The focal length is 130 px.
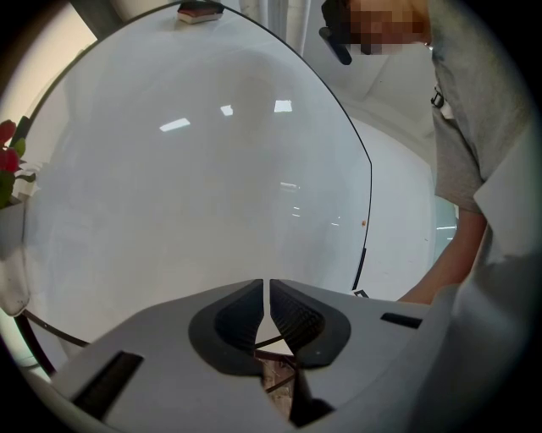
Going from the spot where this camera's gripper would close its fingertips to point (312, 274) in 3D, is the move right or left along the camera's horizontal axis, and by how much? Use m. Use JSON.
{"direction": "right", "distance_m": 0.112}

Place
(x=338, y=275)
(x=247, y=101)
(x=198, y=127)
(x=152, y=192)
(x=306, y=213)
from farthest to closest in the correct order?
1. (x=338, y=275)
2. (x=306, y=213)
3. (x=247, y=101)
4. (x=198, y=127)
5. (x=152, y=192)

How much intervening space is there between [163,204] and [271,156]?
186 millimetres

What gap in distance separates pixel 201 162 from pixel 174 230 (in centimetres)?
9.7

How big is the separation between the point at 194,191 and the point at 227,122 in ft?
0.392

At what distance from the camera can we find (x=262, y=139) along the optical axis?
205mm

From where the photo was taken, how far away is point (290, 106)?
240 mm

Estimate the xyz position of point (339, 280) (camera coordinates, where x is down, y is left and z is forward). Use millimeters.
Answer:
(265, -287, 457)

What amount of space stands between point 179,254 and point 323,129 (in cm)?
45.5

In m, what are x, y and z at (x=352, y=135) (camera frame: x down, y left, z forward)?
(-0.390, -0.400, 0.490)

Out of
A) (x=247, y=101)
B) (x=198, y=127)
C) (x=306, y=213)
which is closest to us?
(x=198, y=127)

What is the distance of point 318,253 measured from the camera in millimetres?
332

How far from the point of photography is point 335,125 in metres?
0.378

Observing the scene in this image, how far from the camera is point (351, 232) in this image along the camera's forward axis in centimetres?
48.0

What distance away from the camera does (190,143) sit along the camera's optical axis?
14.1 centimetres

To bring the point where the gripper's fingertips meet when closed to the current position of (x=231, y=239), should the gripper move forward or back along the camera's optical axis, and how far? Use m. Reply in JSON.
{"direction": "forward", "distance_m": 0.077}

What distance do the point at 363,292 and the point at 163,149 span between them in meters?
0.488

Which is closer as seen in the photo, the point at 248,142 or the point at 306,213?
the point at 248,142

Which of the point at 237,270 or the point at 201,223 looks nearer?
the point at 201,223

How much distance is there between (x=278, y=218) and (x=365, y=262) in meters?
1.063

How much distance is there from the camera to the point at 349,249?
0.486 metres

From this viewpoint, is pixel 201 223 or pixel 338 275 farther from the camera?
pixel 338 275

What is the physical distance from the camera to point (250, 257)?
0.208 metres

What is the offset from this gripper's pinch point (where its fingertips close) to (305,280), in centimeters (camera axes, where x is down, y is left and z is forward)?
(11.5, -8.6, 19.8)

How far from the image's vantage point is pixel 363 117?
3.650 feet

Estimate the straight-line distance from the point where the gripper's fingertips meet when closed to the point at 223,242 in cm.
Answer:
10.4

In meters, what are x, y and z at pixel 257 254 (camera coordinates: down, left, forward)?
(0.066, 0.020, 0.217)
